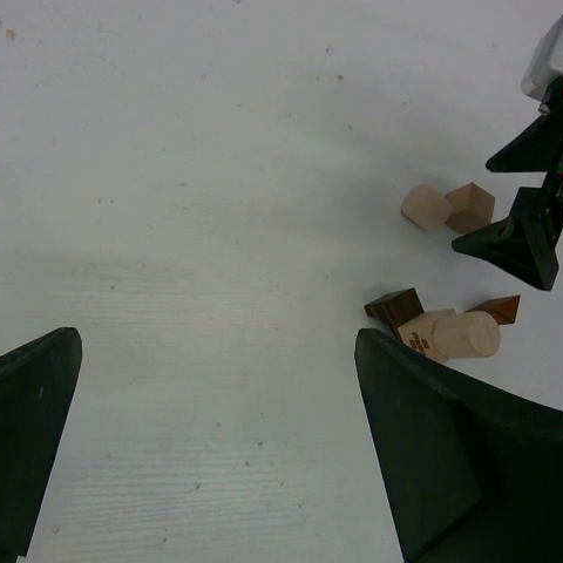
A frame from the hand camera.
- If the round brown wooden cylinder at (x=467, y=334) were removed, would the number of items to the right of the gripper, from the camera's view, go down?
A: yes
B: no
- A
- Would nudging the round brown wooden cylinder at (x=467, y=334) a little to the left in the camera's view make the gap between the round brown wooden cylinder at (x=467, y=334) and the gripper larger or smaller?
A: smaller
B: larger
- A
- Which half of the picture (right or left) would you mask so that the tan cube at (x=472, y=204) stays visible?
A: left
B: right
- A
